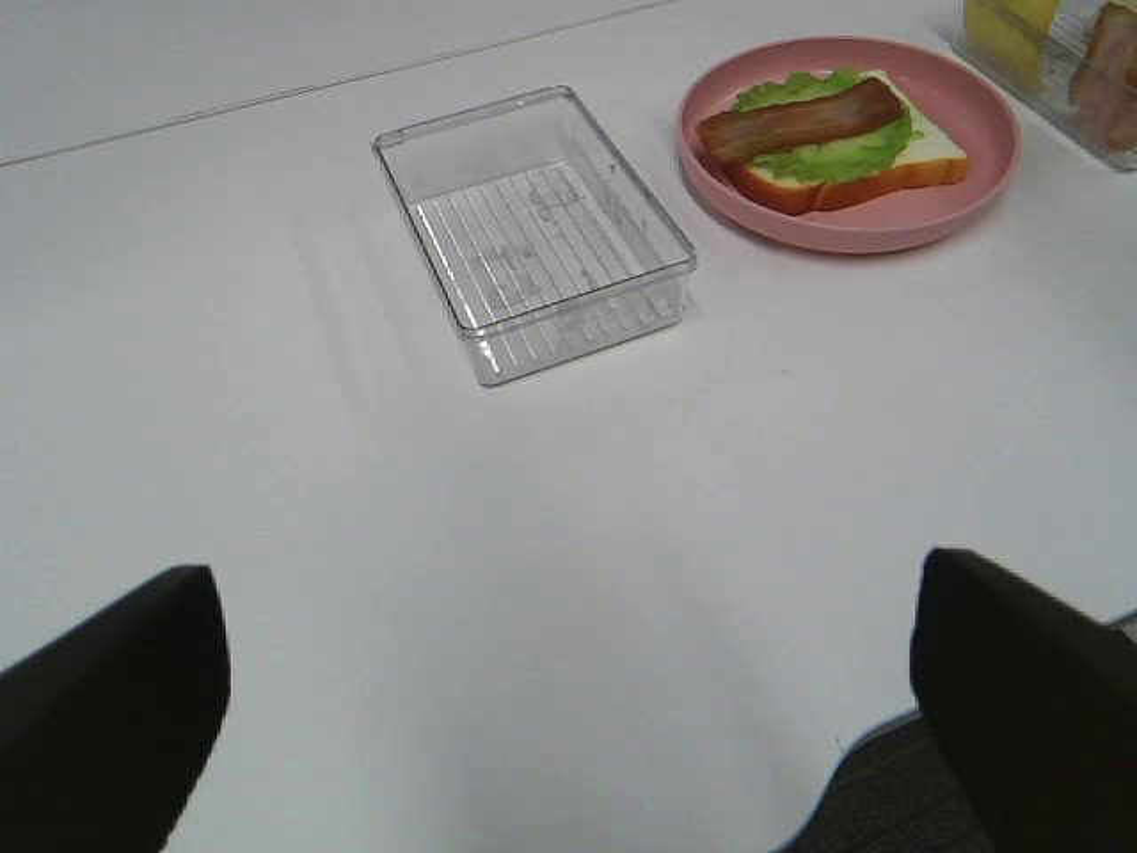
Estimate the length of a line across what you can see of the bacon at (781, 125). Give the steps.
Physical span ≈ 12.7 cm
Edges: (703, 144), (897, 98)
Span in the image = sqrt((897 - 703)^2 + (144 - 98)^2) = 199 px
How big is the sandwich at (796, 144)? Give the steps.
Physical span ≈ 13.9 cm
Edges: (718, 162), (926, 116)
Span in the image = sqrt((926 - 718)^2 + (162 - 116)^2) = 213 px
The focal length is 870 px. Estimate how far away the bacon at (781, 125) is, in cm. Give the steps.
Depth = focal length * physical span / span in the image = 870 * 12.7 / 199 = 55.5 cm
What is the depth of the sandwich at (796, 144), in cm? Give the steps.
Depth = focal length * physical span / span in the image = 870 * 13.9 / 213 = 56.8 cm
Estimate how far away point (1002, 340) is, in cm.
47.5
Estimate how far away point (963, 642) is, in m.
0.11
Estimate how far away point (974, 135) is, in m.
0.57
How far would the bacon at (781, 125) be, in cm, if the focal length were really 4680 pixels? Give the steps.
Depth = focal length * physical span / span in the image = 4680 * 12.7 / 199 = 298.7 cm
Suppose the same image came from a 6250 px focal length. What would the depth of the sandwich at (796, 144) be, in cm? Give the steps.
Depth = focal length * physical span / span in the image = 6250 * 13.9 / 213 = 407.9 cm
